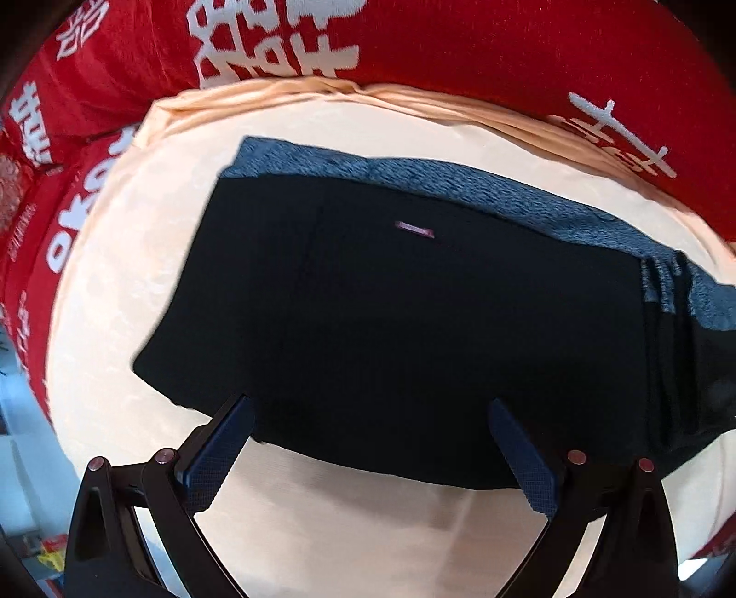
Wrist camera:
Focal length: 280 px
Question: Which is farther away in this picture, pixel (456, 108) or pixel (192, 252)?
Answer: Pixel (456, 108)

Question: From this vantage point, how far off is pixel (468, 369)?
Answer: 145mm

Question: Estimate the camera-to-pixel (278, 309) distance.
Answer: 154mm

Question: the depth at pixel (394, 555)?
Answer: 136mm

